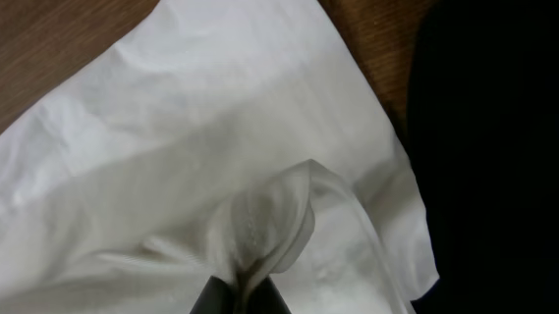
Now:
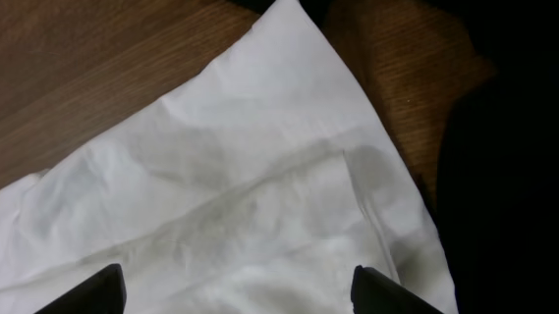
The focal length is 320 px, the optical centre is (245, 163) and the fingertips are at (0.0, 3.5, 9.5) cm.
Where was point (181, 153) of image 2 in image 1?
[140, 102]
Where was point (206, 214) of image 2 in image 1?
[170, 164]
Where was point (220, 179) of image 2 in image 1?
[182, 123]
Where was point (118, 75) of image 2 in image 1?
[67, 24]
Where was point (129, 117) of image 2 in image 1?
[81, 68]
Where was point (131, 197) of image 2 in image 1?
[92, 154]
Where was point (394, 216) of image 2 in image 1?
[366, 146]
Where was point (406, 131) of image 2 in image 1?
[374, 57]
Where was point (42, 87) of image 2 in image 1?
out of view
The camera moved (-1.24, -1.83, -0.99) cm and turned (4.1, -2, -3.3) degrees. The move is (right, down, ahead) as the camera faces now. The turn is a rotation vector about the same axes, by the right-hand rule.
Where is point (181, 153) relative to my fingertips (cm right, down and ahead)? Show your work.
In image 1: (140, 102)
Lens distortion: small
Corrected for the turn = (140, 102) rotated by (-4.1, 2, 3.3) degrees = (156, 120)
Disparity in y = 120 - 153 = -33 px
Pixels from centre = 120 - 163 = -43 px
Depth = (focal length · move down - pixels from centre · move ahead) / disparity = (320 · (-1.83) - (-43) · (-0.99)) / (-33) = (-585.6 - 42.57) / (-33) = -628.17 / (-33) = 19.0 cm
Right of the camera = (x - centre x) · depth / focal length = (181 - 245) · 19.0 / 320 = -3.8 cm
Down from the camera = (y - centre y) · depth / focal length = (153 - 163) · 19.0 / 320 = -0.6 cm
Offset = (right, down, depth) - fingertips = (-3.8, -0.6, 19.0) - (0.0, 3.5, 9.5) = (-3.8, -4.1, 9.5) cm
Between the fingers? no
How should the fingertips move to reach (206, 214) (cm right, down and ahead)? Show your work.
In image 1: (170, 164)
Lens distortion: small
Corrected for the turn = (170, 164) rotated by (-4.1, 2, 3.3) degrees = (181, 183)
Disparity in y = 183 - 214 = -31 px
Pixels from centre = 183 - 163 = 20 px
Depth = (focal length · move down - pixels from centre · move ahead) / disparity = (320 · (-1.83) - 20 · (-0.99)) / (-31) = (-585.6 - (-19.8)) / (-31) = -565.8 / (-31) = 18.3 cm
Right of the camera = (x - centre x) · depth / focal length = (206 - 245) · 18.3 / 320 = -2.2 cm
Down from the camera = (y - centre y) · depth / focal length = (214 - 163) · 18.3 / 320 = 2.9 cm
Offset = (right, down, depth) - fingertips = (-2.2, 2.9, 18.3) - (0.0, 3.5, 9.5) = (-2.2, -0.6, 8.8) cm
Between the fingers? no
